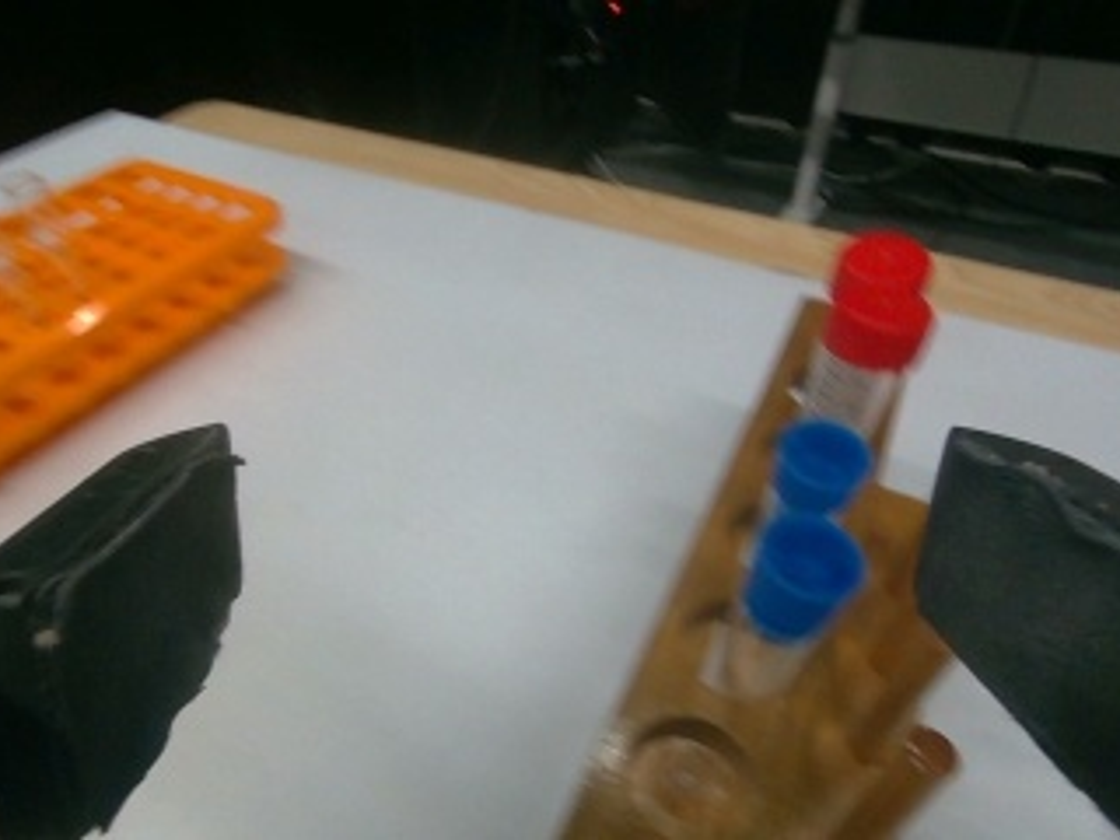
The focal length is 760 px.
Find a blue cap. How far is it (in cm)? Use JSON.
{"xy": [806, 575], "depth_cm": 11.9}
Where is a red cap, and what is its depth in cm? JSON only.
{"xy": [883, 264], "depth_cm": 16.9}
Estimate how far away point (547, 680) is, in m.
0.239
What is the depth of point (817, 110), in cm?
155.0
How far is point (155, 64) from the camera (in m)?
1.327
